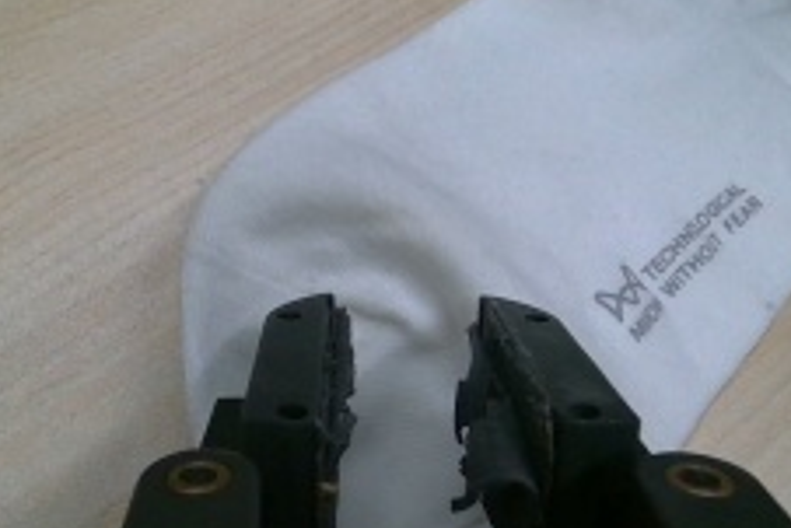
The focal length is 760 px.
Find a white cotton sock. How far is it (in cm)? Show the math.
Location: (607, 155)
Edge pixels: (415, 44), (734, 363)
Size in pixels = √((734 - 415)² + (363 - 44)²) = 451 px
Real size ≈ 8.0 cm
Depth = focal length · real size / size in pixels = 760 · 8.0 / 451 = 13.5 cm
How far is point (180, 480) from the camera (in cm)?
6.6
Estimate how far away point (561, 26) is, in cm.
14.8
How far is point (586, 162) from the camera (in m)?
0.138
